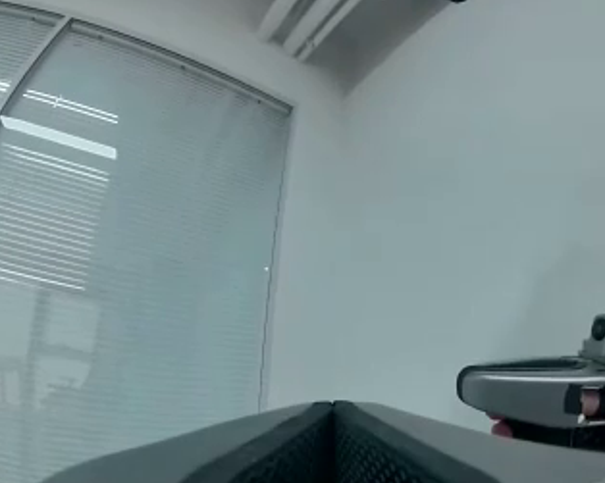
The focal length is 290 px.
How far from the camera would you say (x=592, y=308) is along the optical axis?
0.444 meters

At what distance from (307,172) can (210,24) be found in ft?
3.012

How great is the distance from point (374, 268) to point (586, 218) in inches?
27.64

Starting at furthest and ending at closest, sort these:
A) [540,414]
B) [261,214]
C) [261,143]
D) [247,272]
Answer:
1. [261,143]
2. [261,214]
3. [247,272]
4. [540,414]

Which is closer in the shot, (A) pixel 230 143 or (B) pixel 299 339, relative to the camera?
(B) pixel 299 339

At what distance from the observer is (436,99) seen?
1.013 metres

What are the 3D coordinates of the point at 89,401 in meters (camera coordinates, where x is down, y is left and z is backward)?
(0.445, 0.625, -0.681)

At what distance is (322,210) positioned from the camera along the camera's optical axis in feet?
4.305

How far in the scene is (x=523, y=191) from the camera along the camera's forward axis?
2.149 feet

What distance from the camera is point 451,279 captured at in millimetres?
778

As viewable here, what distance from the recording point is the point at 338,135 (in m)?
1.519

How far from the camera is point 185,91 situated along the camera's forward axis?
44.38 inches

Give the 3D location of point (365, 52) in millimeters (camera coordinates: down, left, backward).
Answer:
(-1153, -354, -1577)

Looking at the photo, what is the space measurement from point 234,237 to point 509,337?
0.938m

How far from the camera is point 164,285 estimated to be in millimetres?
900

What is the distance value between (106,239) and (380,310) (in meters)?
0.934

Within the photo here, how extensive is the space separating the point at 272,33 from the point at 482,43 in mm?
1055

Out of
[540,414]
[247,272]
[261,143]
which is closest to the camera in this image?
[540,414]

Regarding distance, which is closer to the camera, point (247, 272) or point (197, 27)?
point (247, 272)

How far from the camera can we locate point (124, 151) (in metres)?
0.938

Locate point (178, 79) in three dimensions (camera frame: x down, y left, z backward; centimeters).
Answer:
(-68.2, 53.1, -112.0)

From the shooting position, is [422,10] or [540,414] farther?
[422,10]

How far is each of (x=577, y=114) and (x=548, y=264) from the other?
0.429m
